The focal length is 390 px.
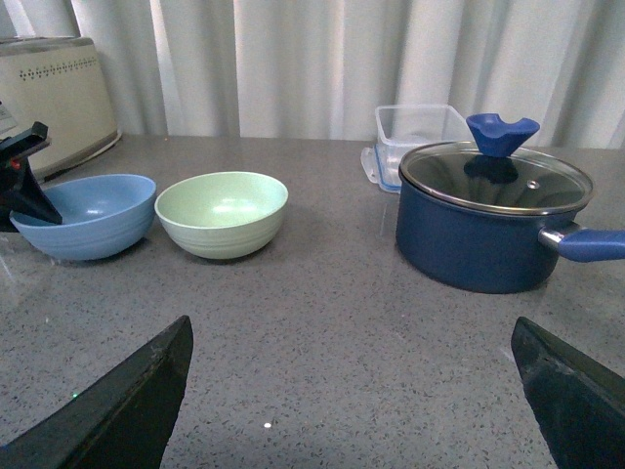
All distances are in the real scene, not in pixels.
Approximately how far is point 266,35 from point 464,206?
531 mm

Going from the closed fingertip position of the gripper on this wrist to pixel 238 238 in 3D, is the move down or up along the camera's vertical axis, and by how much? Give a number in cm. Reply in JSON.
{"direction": "up", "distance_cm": 2.3}

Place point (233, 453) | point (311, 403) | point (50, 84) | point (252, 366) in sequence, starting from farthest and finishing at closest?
point (50, 84), point (252, 366), point (311, 403), point (233, 453)

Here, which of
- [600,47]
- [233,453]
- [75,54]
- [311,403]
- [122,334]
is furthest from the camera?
[600,47]

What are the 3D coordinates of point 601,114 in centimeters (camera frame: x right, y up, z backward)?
(52.9, 22.9, -70.7)

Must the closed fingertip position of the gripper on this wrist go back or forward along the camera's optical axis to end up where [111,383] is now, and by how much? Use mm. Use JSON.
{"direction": "back", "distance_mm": 27}

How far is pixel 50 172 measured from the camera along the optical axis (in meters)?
0.575

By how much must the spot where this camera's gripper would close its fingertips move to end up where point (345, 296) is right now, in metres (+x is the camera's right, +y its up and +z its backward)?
(0.021, -0.029, -0.249)

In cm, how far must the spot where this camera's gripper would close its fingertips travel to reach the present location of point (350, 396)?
18.0

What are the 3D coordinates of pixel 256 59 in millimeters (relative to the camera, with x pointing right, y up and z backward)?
(-102, 325, -697)

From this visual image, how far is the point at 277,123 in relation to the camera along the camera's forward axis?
76.2 cm

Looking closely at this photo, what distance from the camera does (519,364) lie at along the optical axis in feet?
0.319

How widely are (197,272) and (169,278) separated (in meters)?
0.027

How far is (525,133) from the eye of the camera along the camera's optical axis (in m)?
0.325

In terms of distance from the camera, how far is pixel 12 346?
298 mm

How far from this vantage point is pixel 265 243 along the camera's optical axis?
15.31 inches

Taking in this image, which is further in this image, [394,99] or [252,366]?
[394,99]

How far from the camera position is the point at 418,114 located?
70.5 centimetres

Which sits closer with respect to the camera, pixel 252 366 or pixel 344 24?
pixel 252 366

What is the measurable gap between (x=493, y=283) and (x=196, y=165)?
487 mm

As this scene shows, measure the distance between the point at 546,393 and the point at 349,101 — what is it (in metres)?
0.697

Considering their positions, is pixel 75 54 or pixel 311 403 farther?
pixel 75 54

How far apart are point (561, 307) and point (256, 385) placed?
0.269 metres

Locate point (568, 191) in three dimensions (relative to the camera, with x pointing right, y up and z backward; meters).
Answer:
(0.218, 0.041, -0.328)

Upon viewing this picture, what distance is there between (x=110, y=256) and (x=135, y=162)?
0.992 ft

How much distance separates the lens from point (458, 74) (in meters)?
0.695

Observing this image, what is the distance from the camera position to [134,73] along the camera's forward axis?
2.413ft
